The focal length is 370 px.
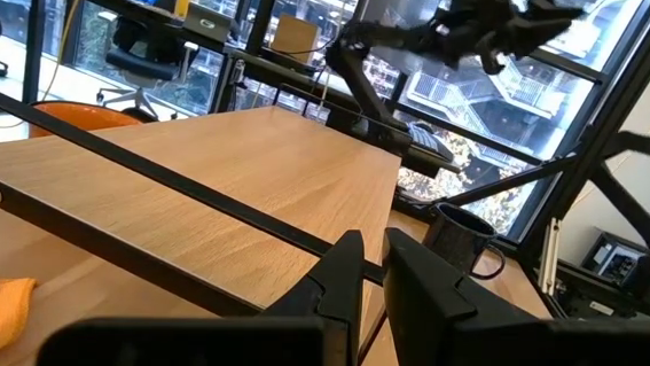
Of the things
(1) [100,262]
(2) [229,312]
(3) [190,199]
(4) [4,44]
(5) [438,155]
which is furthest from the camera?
(4) [4,44]

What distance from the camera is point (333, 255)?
0.281 ft

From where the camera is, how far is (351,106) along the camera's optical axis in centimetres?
114.5

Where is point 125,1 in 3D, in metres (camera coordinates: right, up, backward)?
(-1.046, 0.950, -1.970)

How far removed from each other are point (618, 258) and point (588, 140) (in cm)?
302.7

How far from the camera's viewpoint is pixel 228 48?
1872 millimetres

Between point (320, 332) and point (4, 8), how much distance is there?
3831mm

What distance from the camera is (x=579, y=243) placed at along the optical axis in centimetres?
303.7

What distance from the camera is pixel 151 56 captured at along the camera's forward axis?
296.8cm

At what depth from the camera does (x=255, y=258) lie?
17.8cm

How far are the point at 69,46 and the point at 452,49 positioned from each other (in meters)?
3.45

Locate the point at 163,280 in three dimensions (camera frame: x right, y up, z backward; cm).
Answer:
(-6.6, -4.0, -15.3)

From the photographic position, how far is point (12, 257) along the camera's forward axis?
31.6cm

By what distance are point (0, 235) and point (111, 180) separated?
0.750 ft

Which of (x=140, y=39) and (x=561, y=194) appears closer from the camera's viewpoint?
(x=561, y=194)

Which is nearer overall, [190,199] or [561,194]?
[190,199]

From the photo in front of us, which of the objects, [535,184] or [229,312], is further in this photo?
[535,184]

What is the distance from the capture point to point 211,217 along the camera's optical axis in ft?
0.65

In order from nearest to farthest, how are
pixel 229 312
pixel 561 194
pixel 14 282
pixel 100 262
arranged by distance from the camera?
pixel 229 312 < pixel 14 282 < pixel 100 262 < pixel 561 194

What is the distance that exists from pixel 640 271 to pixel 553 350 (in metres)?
0.93

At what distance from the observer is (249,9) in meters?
2.34

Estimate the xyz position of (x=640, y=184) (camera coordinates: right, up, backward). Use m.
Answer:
(2.469, -0.009, -2.789)

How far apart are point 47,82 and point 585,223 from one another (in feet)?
14.07
